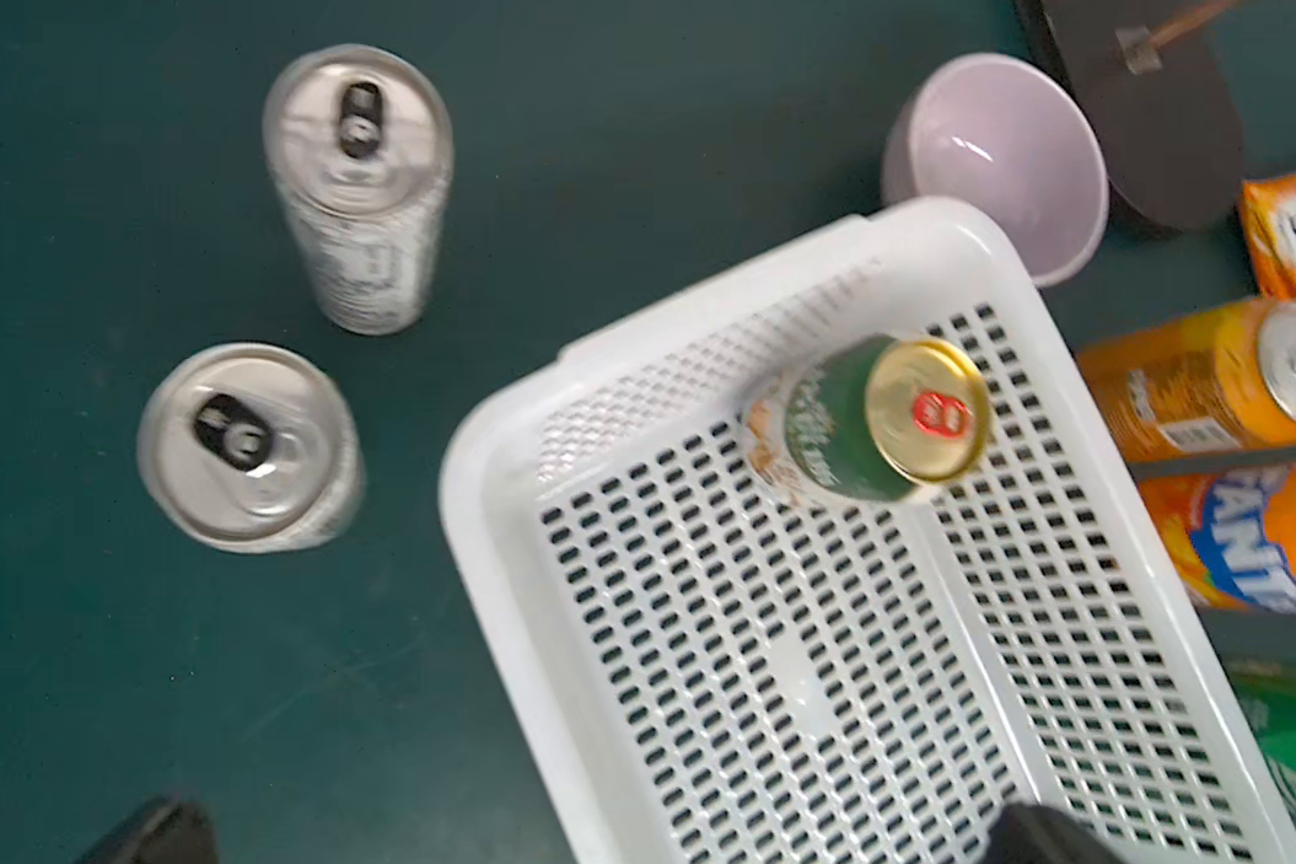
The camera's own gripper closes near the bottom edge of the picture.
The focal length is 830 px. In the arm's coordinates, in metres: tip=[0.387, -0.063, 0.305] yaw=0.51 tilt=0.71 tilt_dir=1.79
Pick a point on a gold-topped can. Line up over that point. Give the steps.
Gold-topped can: pixel (872, 420)
Going straight down, the gripper lands at: (451, 640)
Error right in the image ≈ 0.143 m
Error up in the image ≈ 0.078 m
Image right, in the arm's axes = (cos(yaw), sin(yaw)) = (cos(0.51), sin(0.51)) = (0.873, 0.488)
Image up, in the arm's axes = (-sin(yaw), cos(yaw)) = (-0.488, 0.873)
Move = error right · image right + error up · image up = 0.143 · (0.873, 0.488) + 0.078 · (-0.488, 0.873) = (0.087, 0.138) m
Target = tip + move = (0.387, -0.063) + (0.087, 0.138) = (0.474, 0.075) m
Length of the move = √(0.087² + 0.138²) = 0.163 m
Lined up before moving (within 0.02 m)? 0.163 ≥ 0.02, so no
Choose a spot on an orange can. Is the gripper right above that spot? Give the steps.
Orange can: pixel (1232, 380)
Going straight down, the gripper lands at: (451, 640)
Error right in the image ≈ 0.335 m
Error up in the image ≈ 0.104 m
Image right, in the arm's axes = (cos(yaw), sin(yaw)) = (cos(0.51), sin(0.51)) = (0.873, 0.488)
Image up, in the arm's axes = (-sin(yaw), cos(yaw)) = (-0.488, 0.873)
Move = error right · image right + error up · image up = 0.335 · (0.873, 0.488) + 0.104 · (-0.488, 0.873) = (0.242, 0.254) m
Target = tip + move = (0.387, -0.063) + (0.242, 0.254) = (0.629, 0.191) m
Length of the move = √(0.242² + 0.254²) = 0.351 m
Lined up (within 0.02 m)? 0.351 ≥ 0.02, so no
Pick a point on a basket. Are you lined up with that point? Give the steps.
Basket: pixel (790, 687)
Going straight down, the gripper lands at: (451, 640)
Error right in the image ≈ 0.162 m
Error up in the image ≈ -0.025 m
Image right, in the arm's axes = (cos(yaw), sin(yaw)) = (cos(0.51), sin(0.51)) = (0.873, 0.488)
Image up, in the arm's axes = (-sin(yaw), cos(yaw)) = (-0.488, 0.873)
Move = error right · image right + error up · image up = 0.162 · (0.873, 0.488) + (-0.025) · (-0.488, 0.873) = (0.154, 0.057) m
Target = tip + move = (0.387, -0.063) + (0.154, 0.057) = (0.541, -0.006) m
Length of the move = √(0.154² + 0.057²) = 0.164 m
Lined up (within 0.02 m)? 0.164 ≥ 0.02, so no
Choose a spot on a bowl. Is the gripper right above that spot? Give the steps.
Bowl: pixel (995, 139)
Going straight down, the gripper lands at: (451, 640)
Error right in the image ≈ 0.275 m
Error up in the image ≈ 0.236 m
Image right, in the arm's axes = (cos(yaw), sin(yaw)) = (cos(0.51), sin(0.51)) = (0.873, 0.488)
Image up, in the arm's axes = (-sin(yaw), cos(yaw)) = (-0.488, 0.873)
Move = error right · image right + error up · image up = 0.275 · (0.873, 0.488) + 0.236 · (-0.488, 0.873) = (0.125, 0.340) m
Target = tip + move = (0.387, -0.063) + (0.125, 0.340) = (0.512, 0.277) m
Length of the move = √(0.125² + 0.340²) = 0.362 m
Lined up (within 0.02 m)? 0.362 ≥ 0.02, so no
